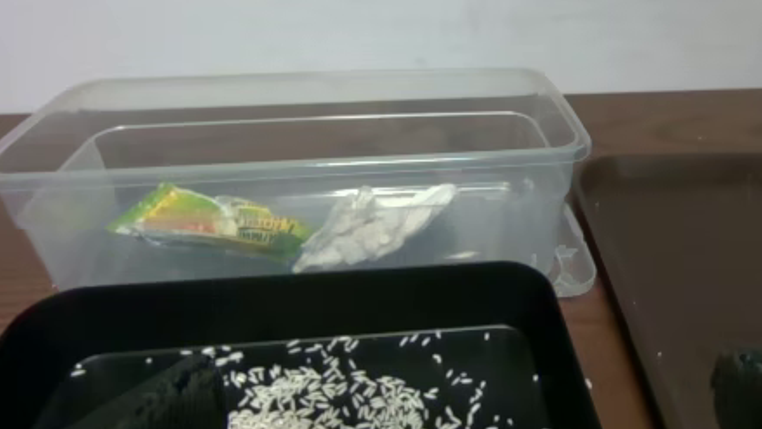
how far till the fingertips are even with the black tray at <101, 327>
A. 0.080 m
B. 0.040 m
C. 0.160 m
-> C
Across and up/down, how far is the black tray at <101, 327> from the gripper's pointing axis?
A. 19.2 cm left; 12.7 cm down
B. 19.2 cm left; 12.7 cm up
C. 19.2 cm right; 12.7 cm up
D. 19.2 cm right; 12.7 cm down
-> A
